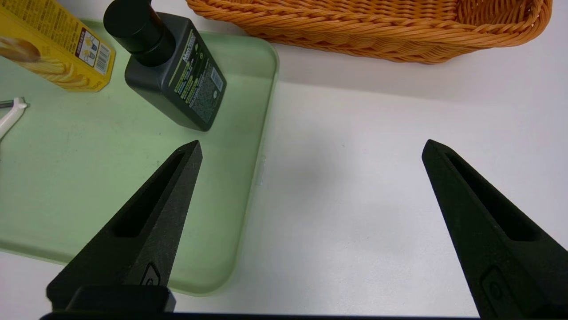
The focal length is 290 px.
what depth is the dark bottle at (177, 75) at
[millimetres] 221 millimetres
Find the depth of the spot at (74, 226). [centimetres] 29.4 centimetres
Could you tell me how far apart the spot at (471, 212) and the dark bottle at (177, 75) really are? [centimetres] 21.1 centimetres
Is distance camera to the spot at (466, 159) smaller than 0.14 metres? No
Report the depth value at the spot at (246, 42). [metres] 0.320 metres
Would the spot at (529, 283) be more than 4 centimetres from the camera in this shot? Yes
